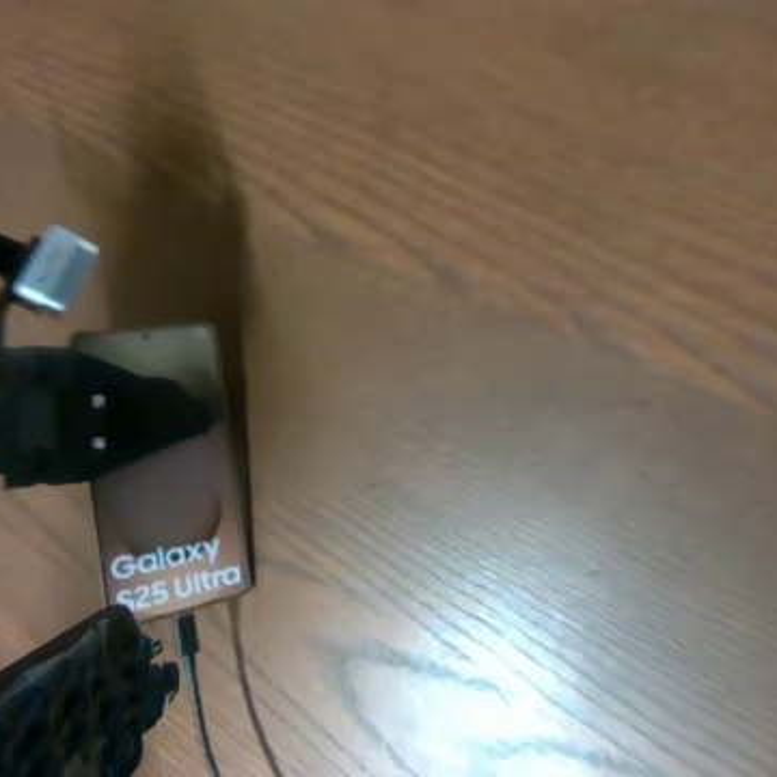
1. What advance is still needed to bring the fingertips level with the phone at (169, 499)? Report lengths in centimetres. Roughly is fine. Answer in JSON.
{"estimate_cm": 26}
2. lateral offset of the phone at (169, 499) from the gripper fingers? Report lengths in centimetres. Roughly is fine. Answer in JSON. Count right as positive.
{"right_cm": -17}
